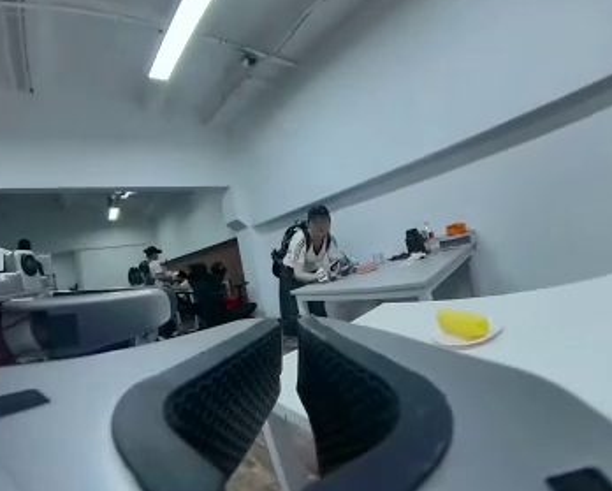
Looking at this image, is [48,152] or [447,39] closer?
[447,39]

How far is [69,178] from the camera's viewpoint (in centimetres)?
227.7

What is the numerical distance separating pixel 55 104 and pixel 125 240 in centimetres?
331.2

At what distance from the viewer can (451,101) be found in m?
1.609

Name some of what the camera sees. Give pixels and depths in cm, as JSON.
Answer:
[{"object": "corn cob", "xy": [465, 326], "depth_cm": 55.5}]

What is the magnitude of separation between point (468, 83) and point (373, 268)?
1.471 metres

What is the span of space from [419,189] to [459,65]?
99.0cm

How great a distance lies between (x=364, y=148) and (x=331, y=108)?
57.4 cm

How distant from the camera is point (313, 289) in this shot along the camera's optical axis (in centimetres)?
173.6

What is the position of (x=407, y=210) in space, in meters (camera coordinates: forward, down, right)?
(2.168, -0.273, 0.851)

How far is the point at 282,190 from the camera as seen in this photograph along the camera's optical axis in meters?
3.113

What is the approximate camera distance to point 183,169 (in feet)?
10.474

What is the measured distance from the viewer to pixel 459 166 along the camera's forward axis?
178.0 cm

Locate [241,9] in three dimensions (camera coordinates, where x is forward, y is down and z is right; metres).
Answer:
(1.821, -2.179, -0.584)

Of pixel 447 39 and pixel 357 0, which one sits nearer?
pixel 447 39

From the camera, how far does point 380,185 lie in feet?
7.523

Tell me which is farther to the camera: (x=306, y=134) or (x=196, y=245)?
(x=196, y=245)

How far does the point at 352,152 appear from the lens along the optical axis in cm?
231.9
